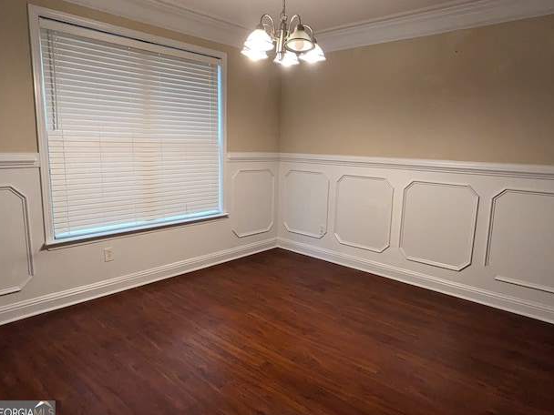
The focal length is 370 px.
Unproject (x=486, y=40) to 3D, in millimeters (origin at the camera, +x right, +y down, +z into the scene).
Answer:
(1697, -1356, 2946)

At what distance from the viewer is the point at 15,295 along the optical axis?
8.88ft

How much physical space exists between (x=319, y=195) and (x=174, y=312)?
2.09m

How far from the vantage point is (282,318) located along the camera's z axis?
2.84 metres

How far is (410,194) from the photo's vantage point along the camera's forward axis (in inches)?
138

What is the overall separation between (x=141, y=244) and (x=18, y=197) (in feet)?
3.42

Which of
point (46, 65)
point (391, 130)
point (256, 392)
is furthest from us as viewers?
point (391, 130)

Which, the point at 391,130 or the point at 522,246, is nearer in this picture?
the point at 522,246

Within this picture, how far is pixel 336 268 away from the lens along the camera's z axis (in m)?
3.99

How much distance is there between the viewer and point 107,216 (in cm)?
315

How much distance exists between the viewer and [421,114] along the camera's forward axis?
3.35 metres

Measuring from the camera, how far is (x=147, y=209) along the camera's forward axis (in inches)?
134

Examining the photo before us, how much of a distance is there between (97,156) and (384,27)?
2.84 metres

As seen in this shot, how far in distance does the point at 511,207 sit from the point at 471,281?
0.74 m

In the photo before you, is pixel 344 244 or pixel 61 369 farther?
pixel 344 244

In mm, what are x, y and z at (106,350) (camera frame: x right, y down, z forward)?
(-1095, 920, 2381)

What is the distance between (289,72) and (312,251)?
214cm

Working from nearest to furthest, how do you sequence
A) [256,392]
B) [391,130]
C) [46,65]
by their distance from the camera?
[256,392]
[46,65]
[391,130]

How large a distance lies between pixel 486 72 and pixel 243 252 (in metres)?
2.99

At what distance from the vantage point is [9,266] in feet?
8.71

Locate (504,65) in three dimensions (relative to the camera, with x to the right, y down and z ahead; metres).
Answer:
(1.80, -1.12, 2.88)

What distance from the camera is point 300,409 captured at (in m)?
1.89

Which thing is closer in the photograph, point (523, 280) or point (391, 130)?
point (523, 280)
